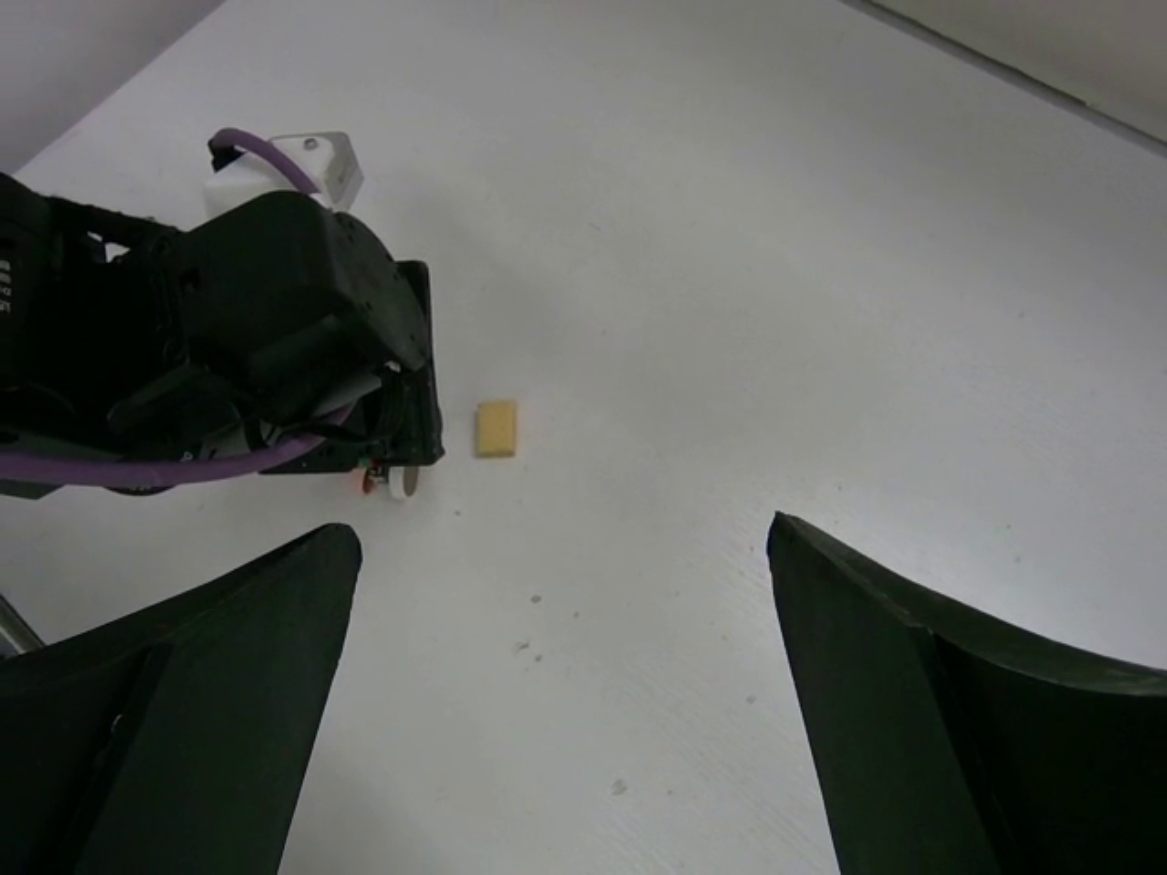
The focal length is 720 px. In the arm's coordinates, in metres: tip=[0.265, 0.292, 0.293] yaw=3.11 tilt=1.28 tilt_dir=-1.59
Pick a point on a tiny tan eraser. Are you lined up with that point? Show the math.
Tiny tan eraser: pixel (496, 442)
Spot straight below the gripper: (615, 669)
Gap right in the picture ~ -0.066 m
Gap up in the picture ~ 0.130 m
Picture right, in the arm's axes = (cos(yaw), sin(yaw)) = (cos(3.11), sin(3.11)) = (-1.000, 0.032)
Picture up, in the arm's axes = (-sin(yaw), cos(yaw)) = (-0.032, -1.000)
Move = gap right * picture right + gap up * picture up = -0.066 * (-1.000, 0.032) + 0.130 * (-0.032, -1.000) = (0.062, -0.132) m
Target = tip + move = (0.265, 0.292) + (0.062, -0.132) = (0.327, 0.160) m
Distance to move = sqrt(0.062**2 + (-0.132)**2) = 0.146 m
Lined up (within 0.02 m)? 0.146 >= 0.02, so no
